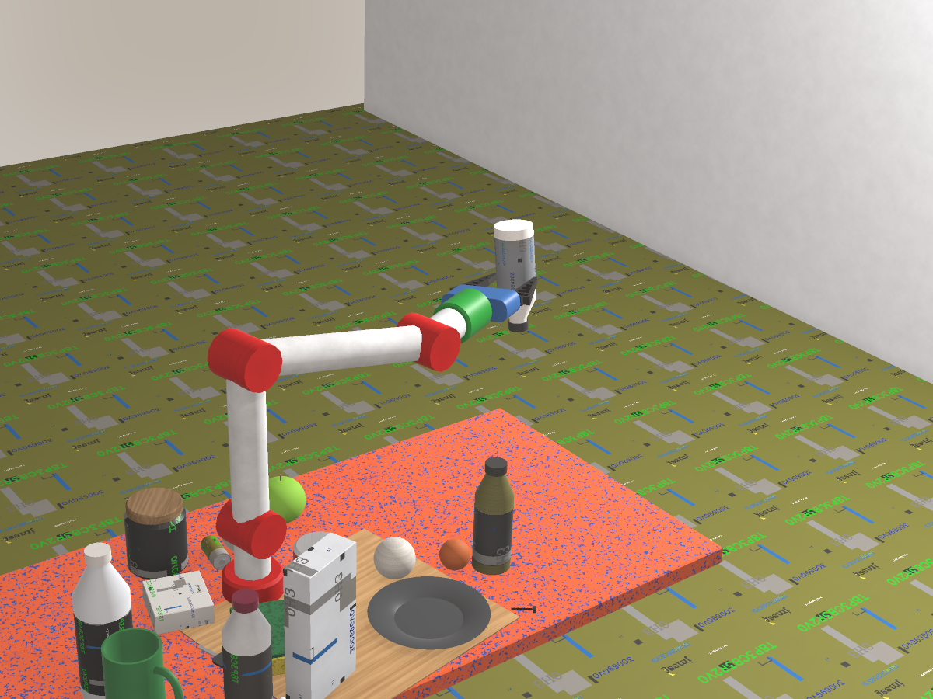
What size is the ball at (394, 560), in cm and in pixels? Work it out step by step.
Physical span ≈ 5.6 cm
Endpoints: (394, 537), (394, 579)
Span in pixels = 579 - 537 = 42 px
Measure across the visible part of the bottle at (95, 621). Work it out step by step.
Physical span ≈ 6.4 cm
Endpoints: (75, 623), (131, 618)
Span in pixels = sqrt((131 - 75)^2 + (623 - 618)^2) = 56 px
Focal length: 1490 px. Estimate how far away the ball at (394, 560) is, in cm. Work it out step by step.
Distance from the camera = focal length * physical span / span in pixels = 1490 * 5.6 / 42 = 198.7 cm
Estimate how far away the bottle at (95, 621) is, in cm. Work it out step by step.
Distance from the camera = focal length * physical span / span in pixels = 1490 * 6.4 / 56 = 170.3 cm
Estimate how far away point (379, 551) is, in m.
1.987
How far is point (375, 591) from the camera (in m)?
1.982
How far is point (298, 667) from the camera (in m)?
1.743
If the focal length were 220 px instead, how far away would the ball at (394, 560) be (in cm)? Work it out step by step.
Distance from the camera = focal length * physical span / span in pixels = 220 * 5.6 / 42 = 29.3 cm
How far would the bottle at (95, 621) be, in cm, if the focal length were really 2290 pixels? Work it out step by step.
Distance from the camera = focal length * physical span / span in pixels = 2290 * 6.4 / 56 = 261.7 cm
